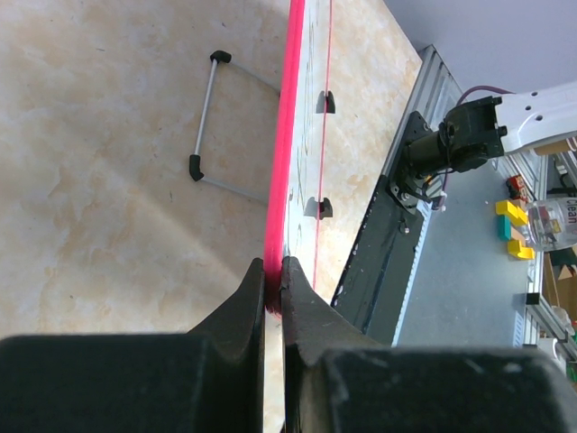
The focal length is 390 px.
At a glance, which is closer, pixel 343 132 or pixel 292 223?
pixel 292 223

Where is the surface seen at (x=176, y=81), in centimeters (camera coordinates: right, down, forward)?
(-11.4, -13.6, 38.9)

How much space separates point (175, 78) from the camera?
1.275 feet

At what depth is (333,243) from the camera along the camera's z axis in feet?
1.639

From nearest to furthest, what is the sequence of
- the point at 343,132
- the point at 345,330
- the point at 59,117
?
the point at 345,330
the point at 59,117
the point at 343,132

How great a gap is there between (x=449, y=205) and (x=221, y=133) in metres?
0.486

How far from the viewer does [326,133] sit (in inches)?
21.05

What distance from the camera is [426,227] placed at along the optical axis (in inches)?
25.75

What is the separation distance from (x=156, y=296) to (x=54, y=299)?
0.079 meters

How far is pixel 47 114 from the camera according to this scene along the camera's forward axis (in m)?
0.304

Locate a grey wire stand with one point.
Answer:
(208, 94)

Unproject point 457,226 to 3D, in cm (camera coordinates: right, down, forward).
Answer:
(31.0, 1.9, 72.5)

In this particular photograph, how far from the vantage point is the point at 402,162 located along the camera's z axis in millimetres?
633

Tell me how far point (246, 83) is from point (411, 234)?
13.48 inches

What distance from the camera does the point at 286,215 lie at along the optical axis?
0.140 meters

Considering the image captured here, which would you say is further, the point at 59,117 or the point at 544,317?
the point at 544,317

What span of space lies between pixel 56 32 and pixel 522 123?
0.528 m

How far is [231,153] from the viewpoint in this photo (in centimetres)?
41.7
